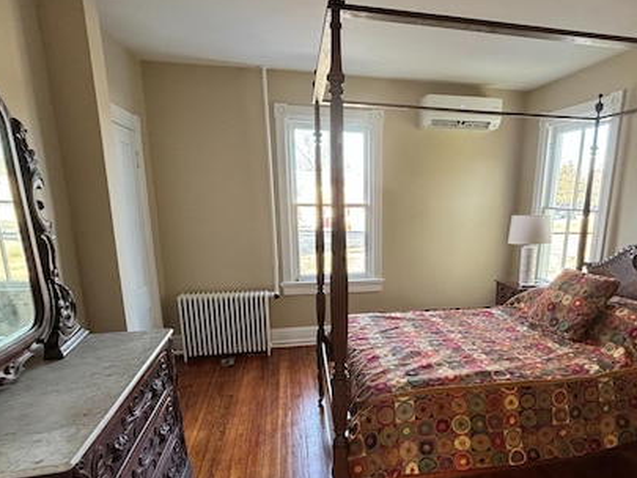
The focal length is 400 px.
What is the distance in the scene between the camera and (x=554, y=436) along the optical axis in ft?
5.00

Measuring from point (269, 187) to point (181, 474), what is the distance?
2.51 m

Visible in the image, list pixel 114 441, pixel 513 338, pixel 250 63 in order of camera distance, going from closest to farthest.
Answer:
pixel 114 441 < pixel 513 338 < pixel 250 63

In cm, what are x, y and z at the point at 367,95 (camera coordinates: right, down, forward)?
(50, -131, 391)

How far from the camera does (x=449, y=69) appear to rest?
11.4ft

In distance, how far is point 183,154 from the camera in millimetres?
3820

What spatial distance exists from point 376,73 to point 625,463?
3.53 m

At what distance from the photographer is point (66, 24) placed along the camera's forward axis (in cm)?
229

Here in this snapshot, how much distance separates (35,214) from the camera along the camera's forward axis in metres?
1.81

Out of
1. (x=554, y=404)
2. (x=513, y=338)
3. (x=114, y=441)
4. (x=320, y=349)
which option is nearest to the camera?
(x=114, y=441)

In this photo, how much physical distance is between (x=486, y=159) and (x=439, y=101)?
2.69ft

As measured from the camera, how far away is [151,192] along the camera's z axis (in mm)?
3786

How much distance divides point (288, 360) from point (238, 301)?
2.36ft

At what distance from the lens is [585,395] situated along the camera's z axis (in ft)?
5.15

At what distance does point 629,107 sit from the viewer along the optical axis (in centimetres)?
264

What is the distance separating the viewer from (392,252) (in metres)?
4.04

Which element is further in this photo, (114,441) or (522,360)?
(522,360)

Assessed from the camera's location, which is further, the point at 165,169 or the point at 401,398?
the point at 165,169

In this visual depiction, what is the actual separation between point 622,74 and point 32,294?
3730 mm

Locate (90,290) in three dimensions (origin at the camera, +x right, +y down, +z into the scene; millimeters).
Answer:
(-1179, 300, 2331)

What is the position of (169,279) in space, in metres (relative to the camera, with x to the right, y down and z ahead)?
(-1.32, 0.41, 3.90)

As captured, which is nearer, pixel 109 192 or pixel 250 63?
pixel 109 192

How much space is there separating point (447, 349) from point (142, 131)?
3029 mm
